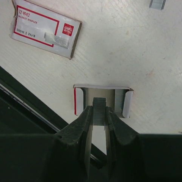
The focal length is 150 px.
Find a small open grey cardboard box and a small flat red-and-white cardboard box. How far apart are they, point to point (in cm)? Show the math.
Small open grey cardboard box: pixel (109, 93), depth ≈ 18.4 cm
Small flat red-and-white cardboard box: pixel (46, 28), depth ≈ 14.7 cm
Offset in the image plane ≈ 9.2 cm
Depth offset = 18.4 − 14.7 = 3.7 cm
Total distance = √(offset in the image plane² + depth offset²) = √(9.2² + 3.7²) = 9.9 cm
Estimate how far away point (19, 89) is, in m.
0.19
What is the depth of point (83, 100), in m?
0.18
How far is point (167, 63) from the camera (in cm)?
17.0
